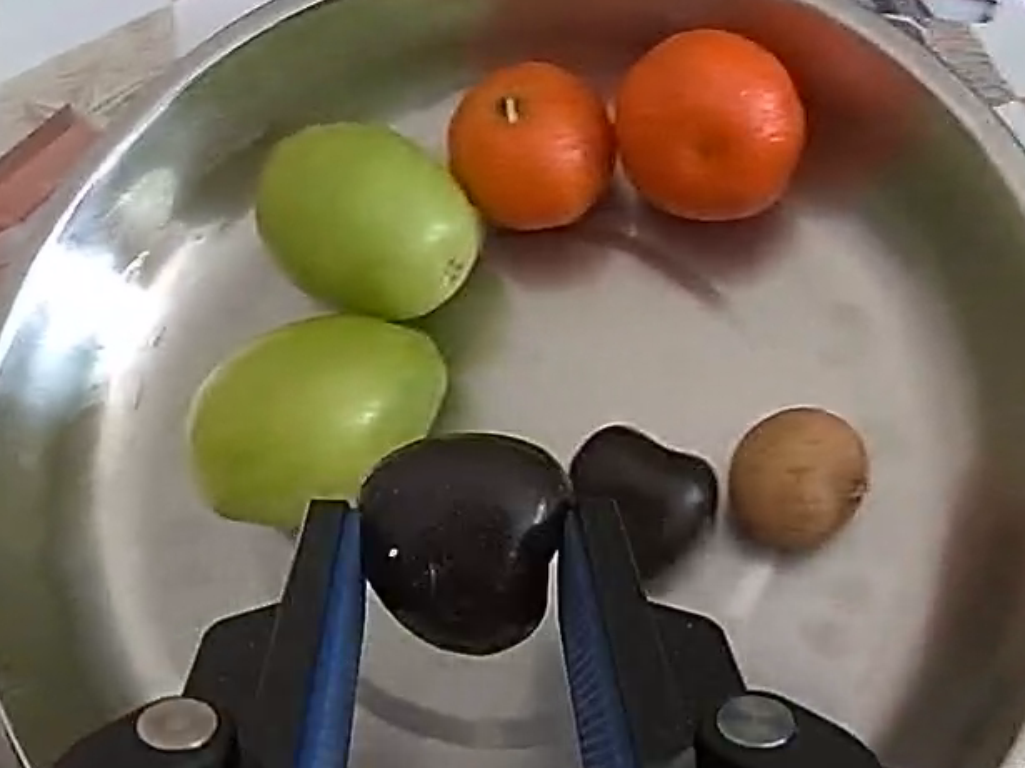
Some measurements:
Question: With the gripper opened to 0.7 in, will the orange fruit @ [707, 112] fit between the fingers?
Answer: no

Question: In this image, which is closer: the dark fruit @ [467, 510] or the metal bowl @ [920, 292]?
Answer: the dark fruit

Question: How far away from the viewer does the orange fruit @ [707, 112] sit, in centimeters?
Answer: roughly 19.4 cm

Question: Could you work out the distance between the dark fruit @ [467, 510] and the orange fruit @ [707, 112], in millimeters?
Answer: roughly 108 mm

